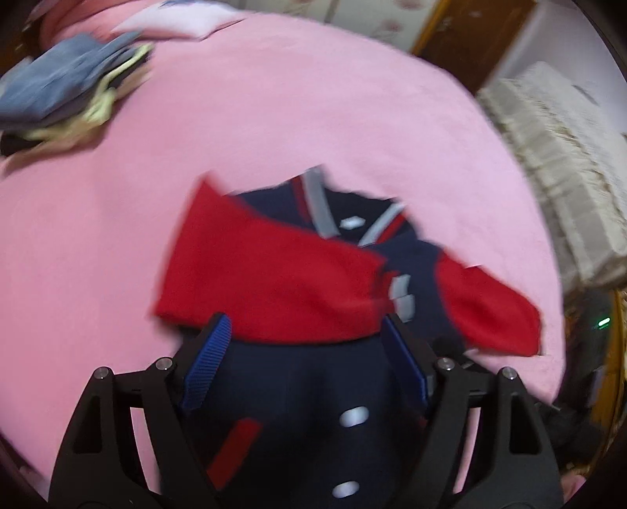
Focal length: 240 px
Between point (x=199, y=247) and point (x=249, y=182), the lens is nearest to point (x=199, y=247).
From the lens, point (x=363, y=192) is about twenty-nine centimetres away.
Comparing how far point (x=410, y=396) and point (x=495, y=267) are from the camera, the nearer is point (x=410, y=396).
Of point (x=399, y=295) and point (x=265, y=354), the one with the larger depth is point (x=399, y=295).
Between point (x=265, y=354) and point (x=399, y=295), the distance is twelve centimetres.
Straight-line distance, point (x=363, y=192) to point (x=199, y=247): twenty-one centimetres.
